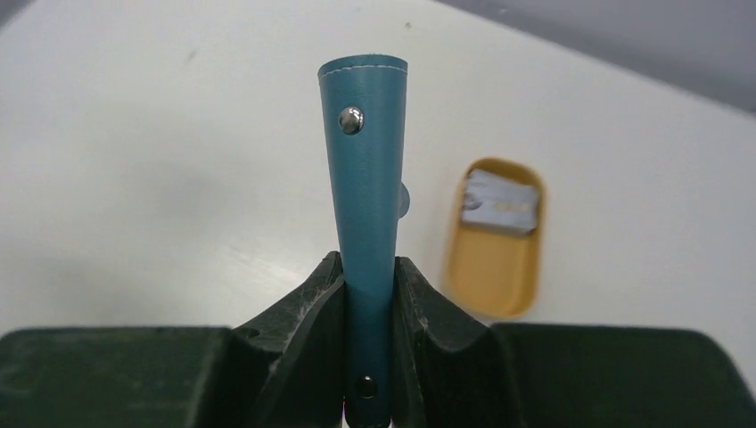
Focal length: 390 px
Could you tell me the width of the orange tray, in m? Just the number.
0.102
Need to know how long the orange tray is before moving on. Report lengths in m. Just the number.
0.191
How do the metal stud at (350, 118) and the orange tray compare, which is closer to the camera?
metal stud
